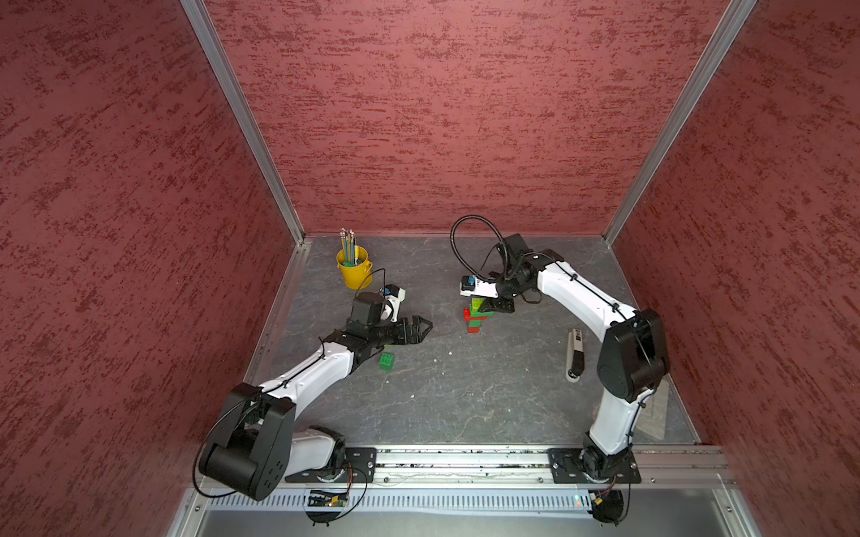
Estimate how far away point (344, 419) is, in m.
0.824
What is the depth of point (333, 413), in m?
0.835
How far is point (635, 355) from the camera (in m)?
0.488
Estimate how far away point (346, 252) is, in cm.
101.3
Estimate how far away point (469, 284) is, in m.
0.771
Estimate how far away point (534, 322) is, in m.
1.006
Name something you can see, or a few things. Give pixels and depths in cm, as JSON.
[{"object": "pencils in cup", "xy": [349, 246], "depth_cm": 100.8}]
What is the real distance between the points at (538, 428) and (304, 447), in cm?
55.4
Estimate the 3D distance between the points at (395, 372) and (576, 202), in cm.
83.3
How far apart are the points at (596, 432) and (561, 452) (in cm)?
16.4
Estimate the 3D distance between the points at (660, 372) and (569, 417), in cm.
38.6
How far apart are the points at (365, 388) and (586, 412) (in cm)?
58.1
